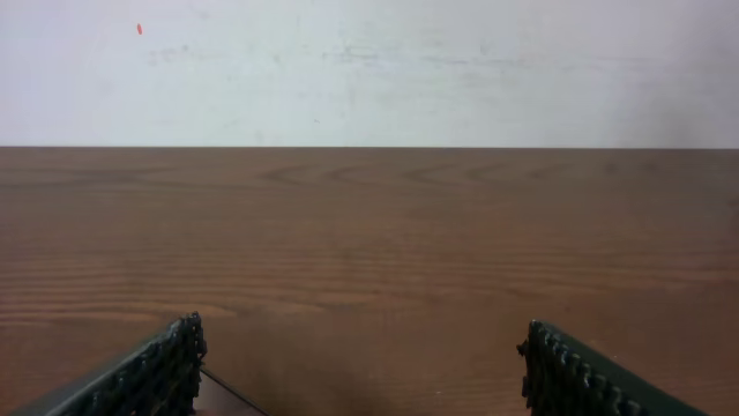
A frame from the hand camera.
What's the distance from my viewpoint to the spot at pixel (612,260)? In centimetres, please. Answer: 40.6cm
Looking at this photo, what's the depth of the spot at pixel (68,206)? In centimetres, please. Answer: 42.7cm
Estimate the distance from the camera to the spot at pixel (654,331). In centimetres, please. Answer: 32.5cm
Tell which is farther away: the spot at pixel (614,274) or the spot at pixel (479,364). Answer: the spot at pixel (614,274)
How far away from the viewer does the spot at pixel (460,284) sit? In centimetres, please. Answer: 36.0cm
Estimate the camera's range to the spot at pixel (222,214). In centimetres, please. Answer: 43.4cm
